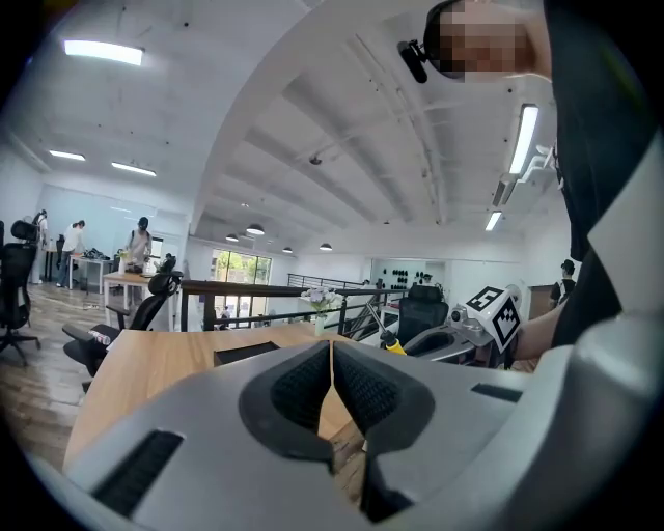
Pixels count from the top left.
Input: From the spot at pixel <377, 121>, how far is the spot at pixel <408, 305>? In metres, please.
Output: 2.77
Input: Could you estimate how far the spot at pixel <210, 215> is from the camera? In metres, please.
Output: 5.41
Input: Say the depth of the spot at pixel <268, 329>. In metres, please.
Output: 0.94
Input: So how far away from us is the spot at pixel <307, 223> in this picture? In metres, please.
Output: 6.41
Input: Is the camera more than 1 metre away from the spot at pixel <408, 305>? Answer yes or no.
Output: Yes.
Input: Tell me how far it is between the spot at pixel <268, 329> and the spot at pixel <212, 207>. In metres, please.
Output: 6.28
Input: How far does the spot at pixel <212, 207> lie from the point of view of this shot? In metres, please.
Output: 4.92
Input: Is the spot at pixel <348, 203> less than 8 metres out from the lens? Answer yes or no.
Output: Yes.
